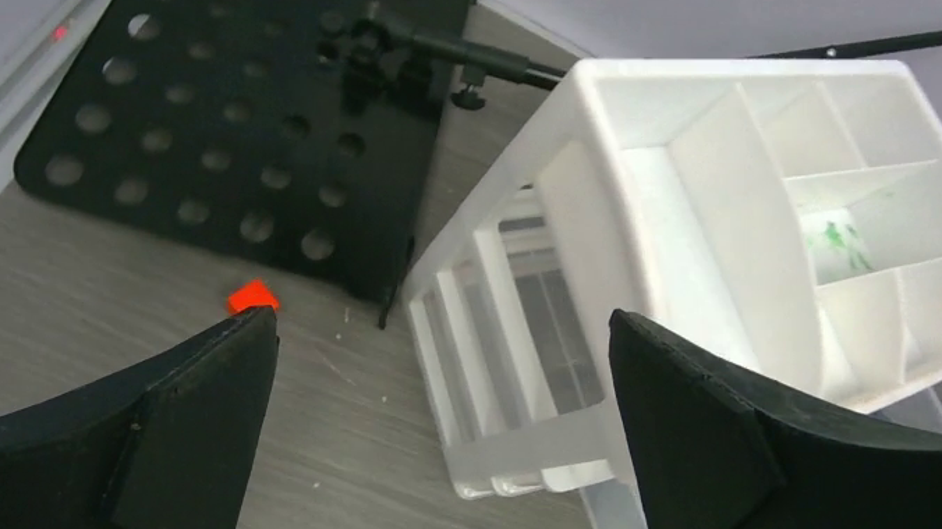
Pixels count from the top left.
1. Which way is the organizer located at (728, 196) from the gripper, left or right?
right
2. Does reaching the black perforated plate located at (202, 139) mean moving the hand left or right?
left
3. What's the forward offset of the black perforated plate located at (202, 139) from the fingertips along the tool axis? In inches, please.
10.6
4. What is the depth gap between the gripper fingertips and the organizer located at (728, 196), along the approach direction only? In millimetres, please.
124
